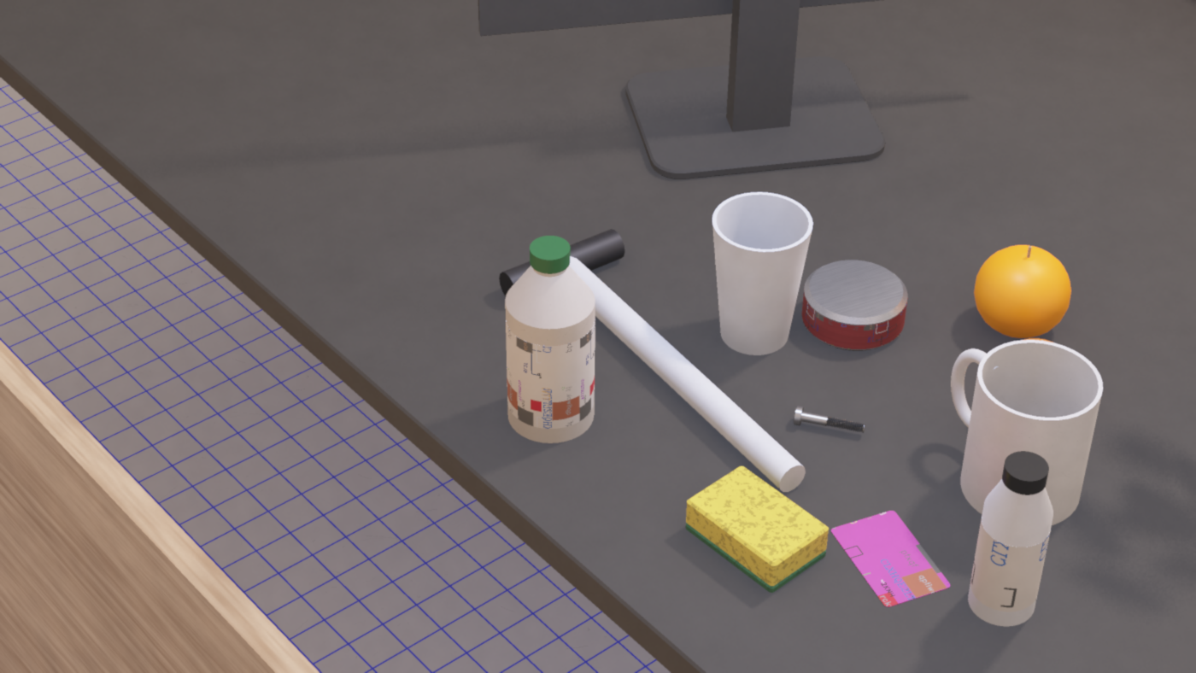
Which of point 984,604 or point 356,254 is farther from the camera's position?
point 356,254

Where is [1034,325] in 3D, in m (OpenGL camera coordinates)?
(0.352, 0.009, -1.723)

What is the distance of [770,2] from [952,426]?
1.456 ft

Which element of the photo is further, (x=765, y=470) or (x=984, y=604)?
(x=765, y=470)

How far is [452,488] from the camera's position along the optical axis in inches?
98.78

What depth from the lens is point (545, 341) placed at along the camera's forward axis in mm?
1590

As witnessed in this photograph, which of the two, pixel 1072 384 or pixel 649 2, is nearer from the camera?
pixel 1072 384

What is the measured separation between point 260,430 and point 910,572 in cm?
121.4

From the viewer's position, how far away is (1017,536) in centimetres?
145.5

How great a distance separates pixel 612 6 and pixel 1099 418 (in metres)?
0.565

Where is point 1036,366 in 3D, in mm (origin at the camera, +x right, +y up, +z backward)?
(329, -23, -1600)

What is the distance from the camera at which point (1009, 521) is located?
4.765 feet

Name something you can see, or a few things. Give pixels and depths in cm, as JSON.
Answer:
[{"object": "mug", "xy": [1033, 392], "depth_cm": 161.6}, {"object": "sponge", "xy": [756, 529], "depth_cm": 154.1}]

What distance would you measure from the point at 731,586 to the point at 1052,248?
1.657 feet

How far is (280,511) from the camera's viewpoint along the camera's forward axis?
247.6cm

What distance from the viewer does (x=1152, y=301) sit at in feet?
5.905

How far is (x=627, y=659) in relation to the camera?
230.4 cm

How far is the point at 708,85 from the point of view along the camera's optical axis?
80.04 inches
